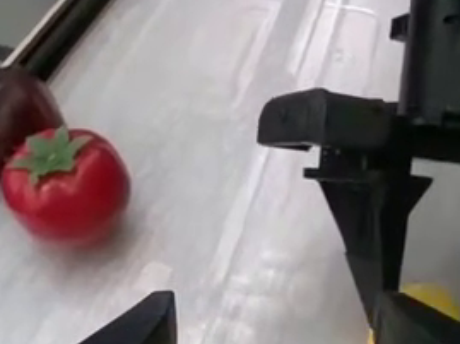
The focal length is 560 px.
Give your best guess for how wide the red tomato at 65,182 is. (Unit: centimeters) Tell me briefly. -> 6.8cm
How far is the red tomato at 65,182 from where the picture was taken? (Unit: centimeters) Tell me briefly. -> About 29.7cm from the camera.
